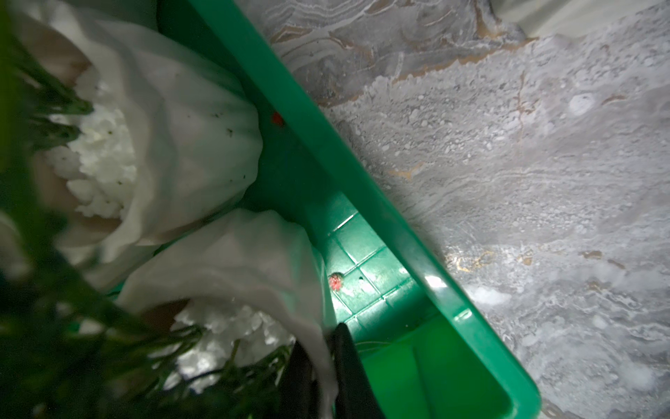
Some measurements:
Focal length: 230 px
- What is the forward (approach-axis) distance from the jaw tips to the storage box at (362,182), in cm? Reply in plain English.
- For the fingertips to be even with the storage box at (362,182), the arm must advance 1.7 cm.
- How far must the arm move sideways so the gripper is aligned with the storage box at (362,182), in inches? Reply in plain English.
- The left-right offset of the storage box at (362,182) with respect to the end effector is 0.5 in to the right.
